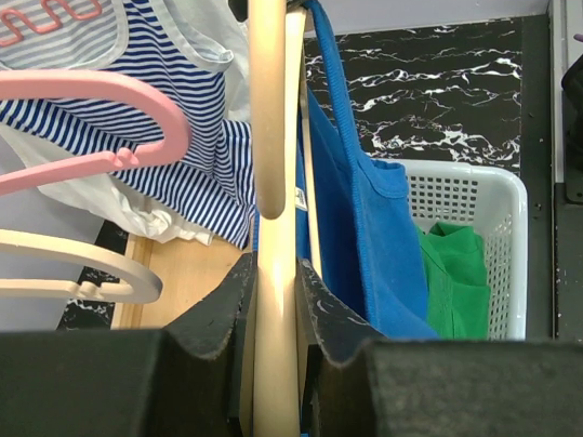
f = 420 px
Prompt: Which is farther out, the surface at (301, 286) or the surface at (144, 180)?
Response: surface at (144, 180)

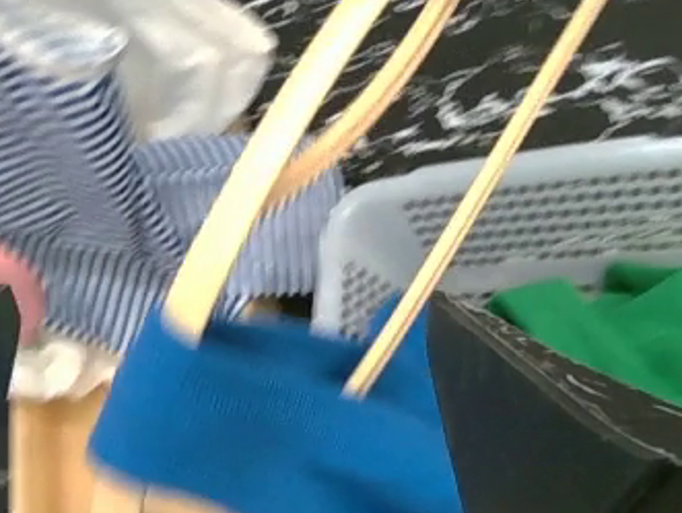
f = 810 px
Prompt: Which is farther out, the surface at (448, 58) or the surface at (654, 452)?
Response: surface at (448, 58)

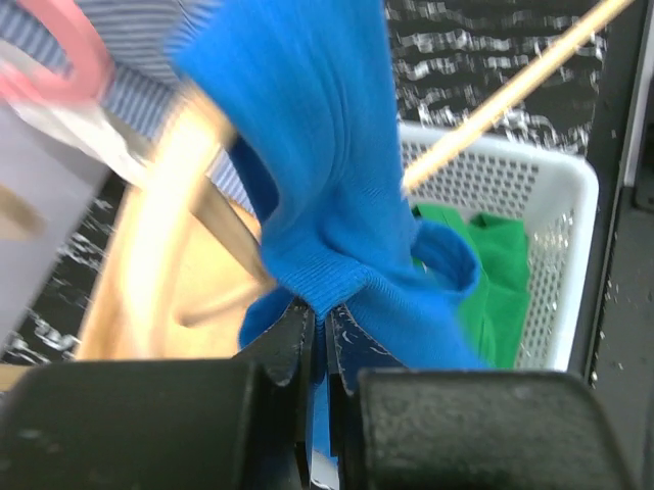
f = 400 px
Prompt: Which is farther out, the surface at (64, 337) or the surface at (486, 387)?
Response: surface at (64, 337)

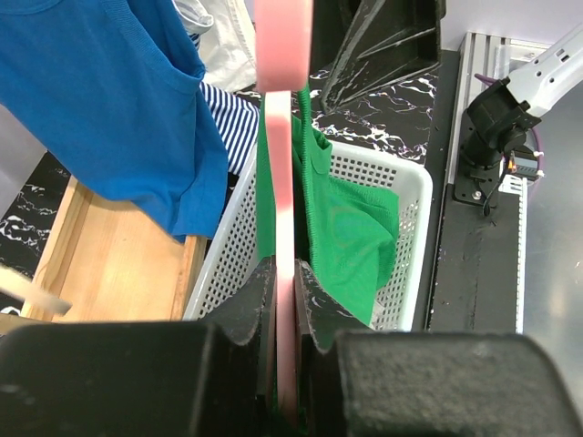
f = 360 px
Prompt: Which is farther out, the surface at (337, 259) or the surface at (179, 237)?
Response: surface at (179, 237)

